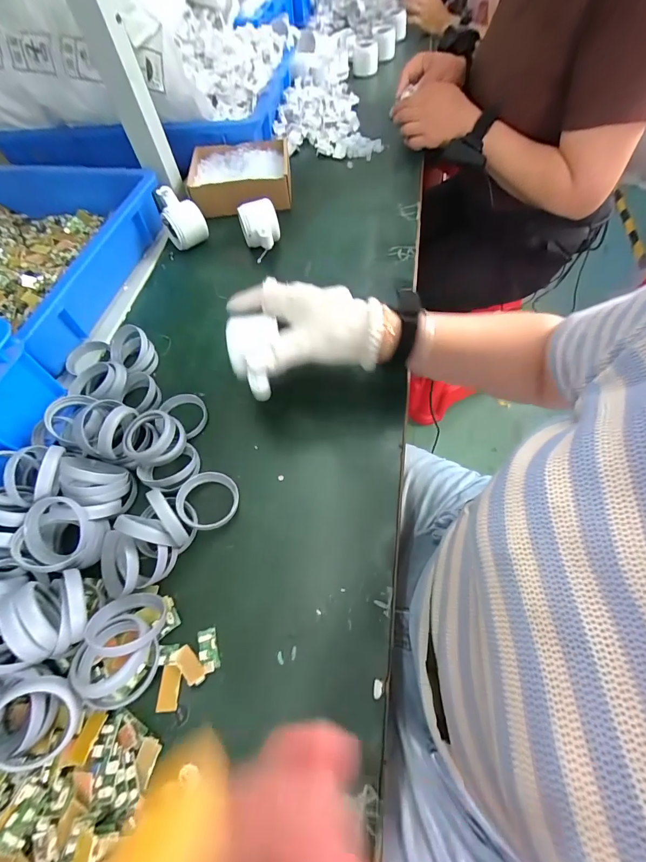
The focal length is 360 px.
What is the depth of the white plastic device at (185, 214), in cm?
57.9
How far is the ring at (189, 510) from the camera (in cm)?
36.4
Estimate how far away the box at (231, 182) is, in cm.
64.2
